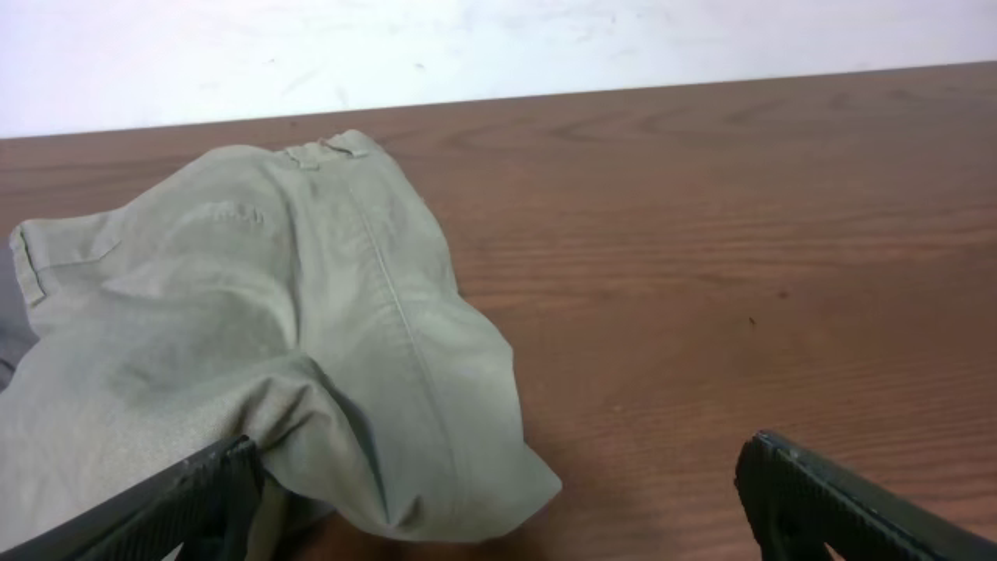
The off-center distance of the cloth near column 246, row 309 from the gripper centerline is 0.111 meters left.
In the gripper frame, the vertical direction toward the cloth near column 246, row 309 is down.
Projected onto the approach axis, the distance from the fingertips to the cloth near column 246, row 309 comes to 0.121 meters.
